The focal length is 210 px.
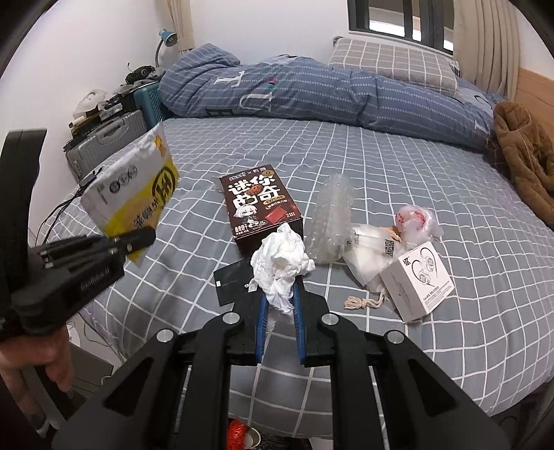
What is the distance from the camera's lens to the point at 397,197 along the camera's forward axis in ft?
1.193

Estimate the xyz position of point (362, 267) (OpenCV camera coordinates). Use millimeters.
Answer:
(92, 48, 230)

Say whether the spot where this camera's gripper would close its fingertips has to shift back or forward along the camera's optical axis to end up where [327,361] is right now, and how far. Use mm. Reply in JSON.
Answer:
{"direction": "back", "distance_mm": 67}

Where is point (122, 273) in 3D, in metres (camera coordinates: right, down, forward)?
(-0.116, 0.034, 0.120)

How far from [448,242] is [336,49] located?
0.984m

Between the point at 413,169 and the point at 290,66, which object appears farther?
the point at 290,66

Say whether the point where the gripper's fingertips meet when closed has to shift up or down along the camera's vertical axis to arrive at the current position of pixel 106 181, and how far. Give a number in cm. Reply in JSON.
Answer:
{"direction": "up", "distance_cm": 6.8}

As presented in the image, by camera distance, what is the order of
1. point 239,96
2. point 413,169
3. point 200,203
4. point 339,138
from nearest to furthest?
point 200,203, point 413,169, point 339,138, point 239,96

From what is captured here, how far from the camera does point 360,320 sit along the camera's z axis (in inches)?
7.84

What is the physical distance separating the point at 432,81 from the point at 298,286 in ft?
3.204

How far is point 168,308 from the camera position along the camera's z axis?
0.219 meters

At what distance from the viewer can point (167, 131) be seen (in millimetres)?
806

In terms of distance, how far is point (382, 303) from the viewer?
0.215 metres

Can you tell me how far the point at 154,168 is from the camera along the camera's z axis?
0.154 m

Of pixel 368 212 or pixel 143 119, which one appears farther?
pixel 143 119

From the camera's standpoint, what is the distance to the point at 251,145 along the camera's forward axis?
1.886 ft

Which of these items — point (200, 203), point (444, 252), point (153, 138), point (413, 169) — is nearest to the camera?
point (153, 138)

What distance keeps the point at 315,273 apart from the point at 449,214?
0.991 feet

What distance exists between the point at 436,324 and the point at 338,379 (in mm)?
228

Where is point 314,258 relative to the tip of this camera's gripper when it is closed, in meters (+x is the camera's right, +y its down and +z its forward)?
(0.039, 0.004, 0.131)

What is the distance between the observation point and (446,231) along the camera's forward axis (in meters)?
0.291

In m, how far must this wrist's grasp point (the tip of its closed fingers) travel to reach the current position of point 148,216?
0.128

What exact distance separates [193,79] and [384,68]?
35.00 inches

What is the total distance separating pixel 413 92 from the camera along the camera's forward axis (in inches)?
21.79

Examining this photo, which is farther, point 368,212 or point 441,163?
point 441,163

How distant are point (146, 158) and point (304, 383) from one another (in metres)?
0.241

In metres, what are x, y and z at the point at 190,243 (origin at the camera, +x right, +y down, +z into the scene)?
(-0.138, 0.027, 0.303)
